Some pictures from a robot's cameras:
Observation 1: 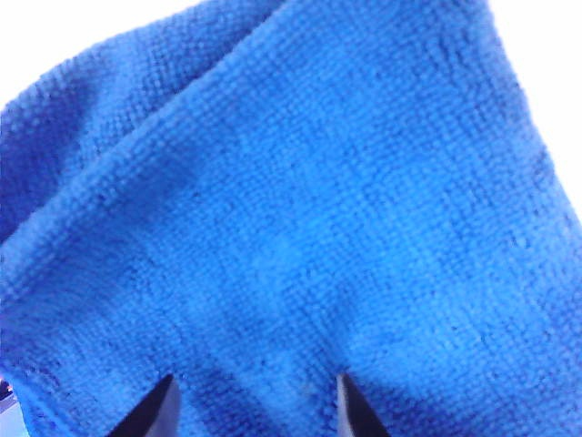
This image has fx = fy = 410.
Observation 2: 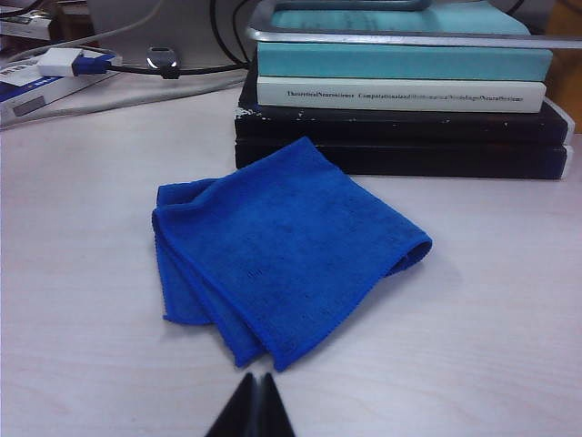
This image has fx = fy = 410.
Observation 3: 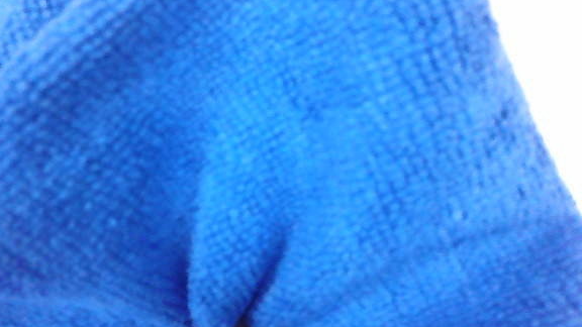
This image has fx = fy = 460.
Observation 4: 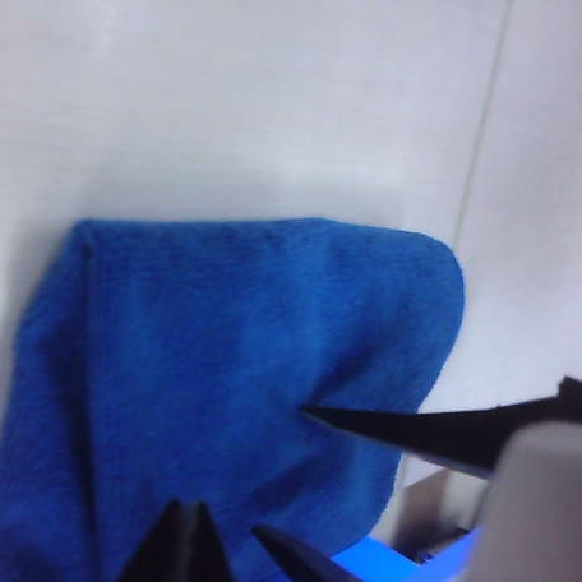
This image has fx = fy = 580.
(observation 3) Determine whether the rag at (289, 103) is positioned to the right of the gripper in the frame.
Yes.
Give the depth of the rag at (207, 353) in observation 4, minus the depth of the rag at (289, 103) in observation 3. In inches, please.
3.4 inches.
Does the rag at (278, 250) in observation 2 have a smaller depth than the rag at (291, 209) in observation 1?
No.
